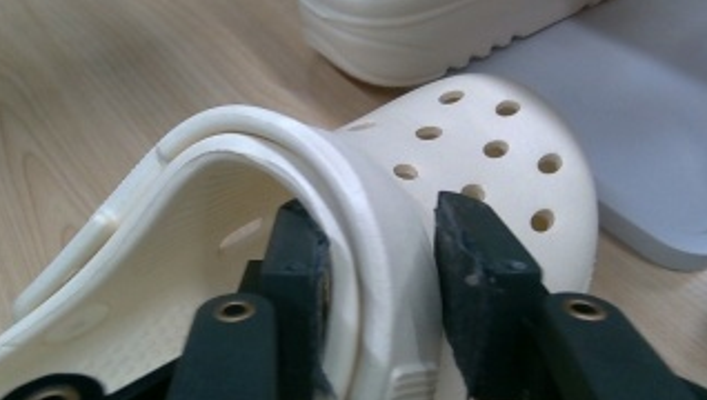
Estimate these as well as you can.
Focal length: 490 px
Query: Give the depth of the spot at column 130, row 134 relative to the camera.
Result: That's 24.8cm.
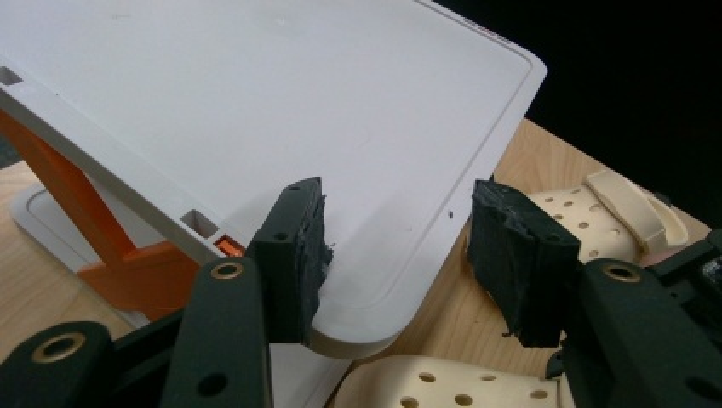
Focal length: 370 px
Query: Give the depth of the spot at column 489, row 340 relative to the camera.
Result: That's 29.9cm.
